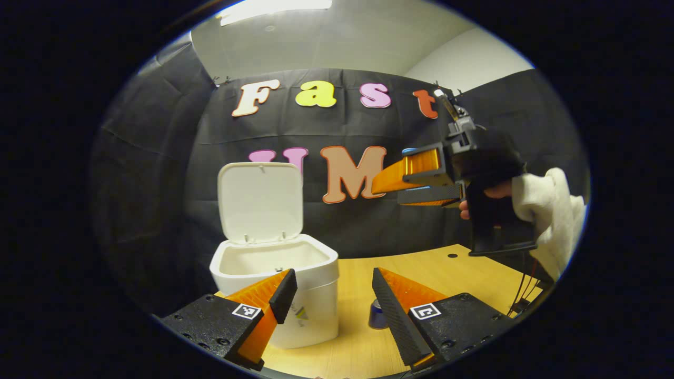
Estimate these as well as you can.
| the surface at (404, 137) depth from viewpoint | 32.3 in. |
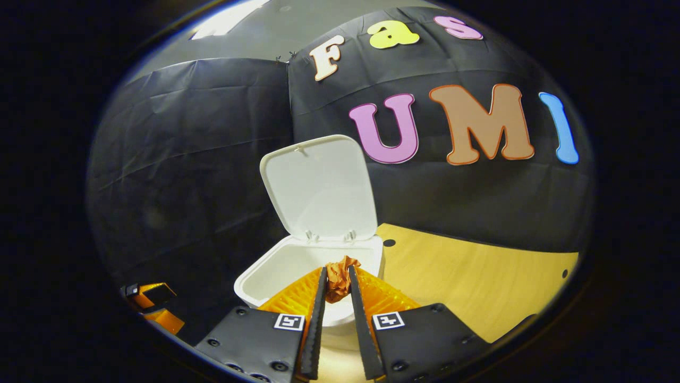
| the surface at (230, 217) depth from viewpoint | 45.0 in. |
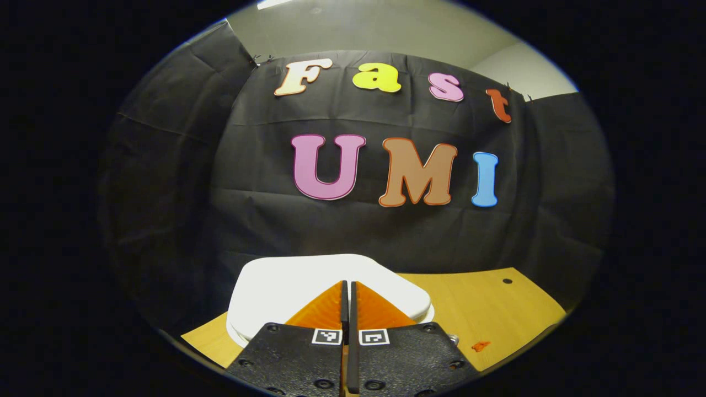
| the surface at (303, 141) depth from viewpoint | 25.0 in. |
